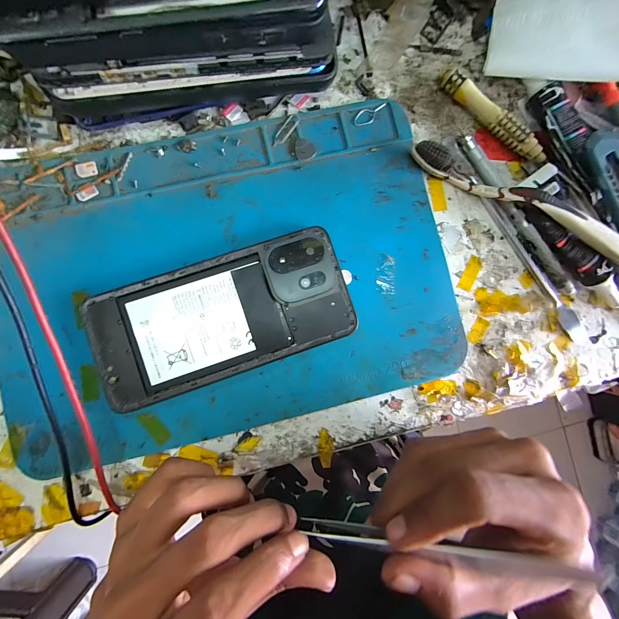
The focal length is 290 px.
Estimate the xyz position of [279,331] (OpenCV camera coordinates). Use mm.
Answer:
(-19, 14, 186)

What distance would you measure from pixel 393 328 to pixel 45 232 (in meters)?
0.24

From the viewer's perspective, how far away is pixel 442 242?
0.20m

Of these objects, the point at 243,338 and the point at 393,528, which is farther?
the point at 243,338

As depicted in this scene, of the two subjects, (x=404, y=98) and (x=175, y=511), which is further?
(x=404, y=98)

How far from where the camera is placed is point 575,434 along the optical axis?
1086 millimetres

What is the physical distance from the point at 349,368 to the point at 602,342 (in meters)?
0.19

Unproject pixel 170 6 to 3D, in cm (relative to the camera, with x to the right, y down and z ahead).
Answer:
(-6.4, -13.9, 13.3)

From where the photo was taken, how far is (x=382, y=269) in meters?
0.20

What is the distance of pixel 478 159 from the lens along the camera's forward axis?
0.664 feet

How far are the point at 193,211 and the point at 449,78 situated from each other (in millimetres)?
197

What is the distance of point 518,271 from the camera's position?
20.8cm

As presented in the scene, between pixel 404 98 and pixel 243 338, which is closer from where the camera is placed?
pixel 243 338

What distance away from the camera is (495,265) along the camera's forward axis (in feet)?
0.68

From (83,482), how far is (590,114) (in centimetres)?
42.4

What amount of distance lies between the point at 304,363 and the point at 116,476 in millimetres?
138

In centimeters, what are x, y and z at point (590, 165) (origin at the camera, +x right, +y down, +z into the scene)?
(18.7, -9.6, 19.4)

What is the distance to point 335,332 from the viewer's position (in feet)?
0.62

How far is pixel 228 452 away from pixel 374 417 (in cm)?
9.9

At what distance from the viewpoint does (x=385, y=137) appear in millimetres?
205

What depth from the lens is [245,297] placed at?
0.18 meters
